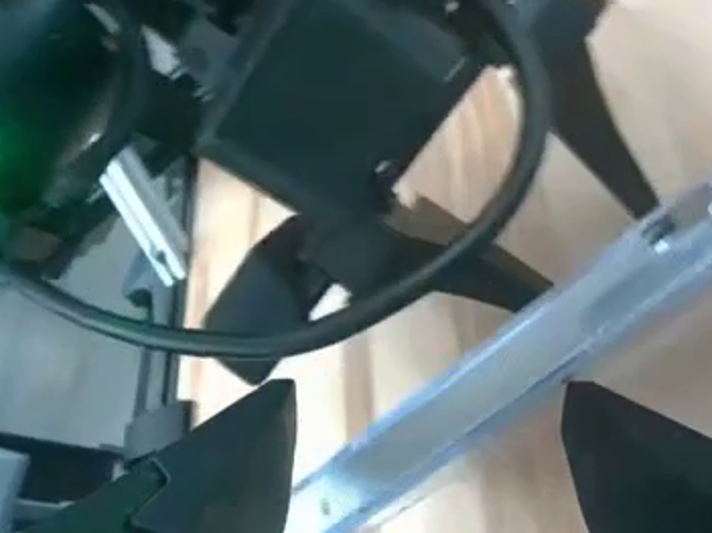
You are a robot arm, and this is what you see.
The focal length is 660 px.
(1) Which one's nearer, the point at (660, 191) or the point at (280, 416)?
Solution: the point at (280, 416)
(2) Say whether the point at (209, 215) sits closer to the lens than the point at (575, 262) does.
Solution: no
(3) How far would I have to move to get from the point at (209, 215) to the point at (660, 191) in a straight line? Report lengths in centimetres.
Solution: 27.7 cm
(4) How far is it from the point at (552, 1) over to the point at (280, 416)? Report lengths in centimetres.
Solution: 12.7 cm
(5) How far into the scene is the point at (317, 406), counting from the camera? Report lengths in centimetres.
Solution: 28.2 cm
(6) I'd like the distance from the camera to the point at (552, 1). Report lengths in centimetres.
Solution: 16.3 cm
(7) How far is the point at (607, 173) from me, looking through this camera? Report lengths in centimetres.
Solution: 18.3 cm
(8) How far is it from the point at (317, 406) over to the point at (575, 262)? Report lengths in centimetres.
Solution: 12.5 cm
